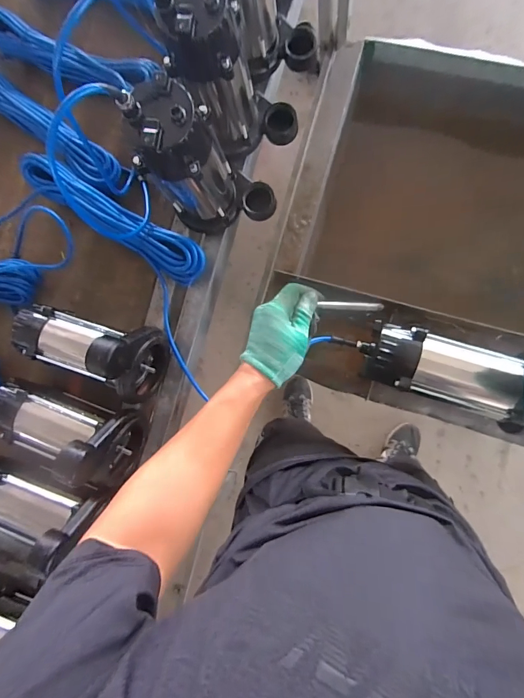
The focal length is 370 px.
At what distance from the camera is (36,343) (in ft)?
1.915

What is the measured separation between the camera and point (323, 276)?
86.7cm

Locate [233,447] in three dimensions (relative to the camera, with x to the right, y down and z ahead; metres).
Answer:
(-0.032, 0.111, 0.421)

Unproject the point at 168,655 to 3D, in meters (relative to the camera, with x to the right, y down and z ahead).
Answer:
(-0.051, 0.169, 0.206)

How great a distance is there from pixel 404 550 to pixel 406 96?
804 mm

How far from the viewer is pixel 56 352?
1.931ft

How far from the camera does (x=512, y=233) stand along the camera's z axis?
0.712m

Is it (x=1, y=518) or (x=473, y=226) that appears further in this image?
(x=473, y=226)

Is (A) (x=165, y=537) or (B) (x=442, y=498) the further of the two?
(B) (x=442, y=498)

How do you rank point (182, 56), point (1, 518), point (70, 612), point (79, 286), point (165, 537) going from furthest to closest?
point (79, 286) > point (1, 518) > point (182, 56) > point (165, 537) > point (70, 612)

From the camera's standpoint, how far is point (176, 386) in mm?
643

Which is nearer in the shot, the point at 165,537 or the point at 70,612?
the point at 70,612

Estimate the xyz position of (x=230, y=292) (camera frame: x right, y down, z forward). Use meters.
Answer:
(-0.118, -0.215, 1.377)

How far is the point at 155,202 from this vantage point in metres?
0.669

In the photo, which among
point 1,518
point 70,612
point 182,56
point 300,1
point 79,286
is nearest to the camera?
point 70,612

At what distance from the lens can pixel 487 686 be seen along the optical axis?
0.699 feet

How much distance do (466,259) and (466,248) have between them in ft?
0.069

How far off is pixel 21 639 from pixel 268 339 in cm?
32.3

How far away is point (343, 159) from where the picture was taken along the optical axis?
786 mm

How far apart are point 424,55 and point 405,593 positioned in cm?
77.8

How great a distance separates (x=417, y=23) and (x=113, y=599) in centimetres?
190.3

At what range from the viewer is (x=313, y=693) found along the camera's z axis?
180 millimetres

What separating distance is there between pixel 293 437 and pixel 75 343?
0.403m
